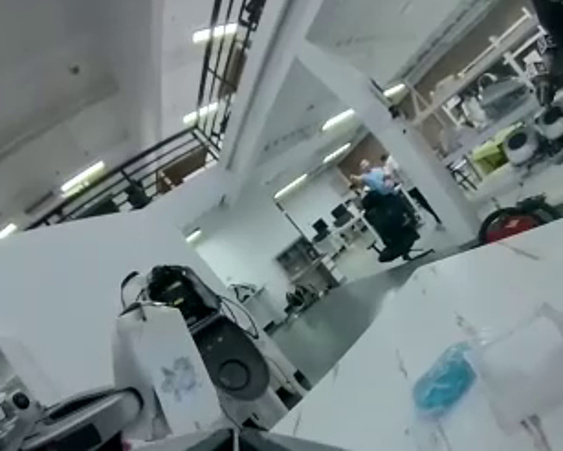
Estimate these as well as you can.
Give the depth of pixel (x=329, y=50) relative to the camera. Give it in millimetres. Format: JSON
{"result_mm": 2515}

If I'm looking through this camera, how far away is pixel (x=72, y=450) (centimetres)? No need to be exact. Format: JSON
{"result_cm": 12}

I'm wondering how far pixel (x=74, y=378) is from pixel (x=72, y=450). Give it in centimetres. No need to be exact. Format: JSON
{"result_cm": 220}

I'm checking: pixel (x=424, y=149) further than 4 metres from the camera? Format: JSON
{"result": false}

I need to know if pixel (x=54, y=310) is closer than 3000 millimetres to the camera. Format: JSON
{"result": true}

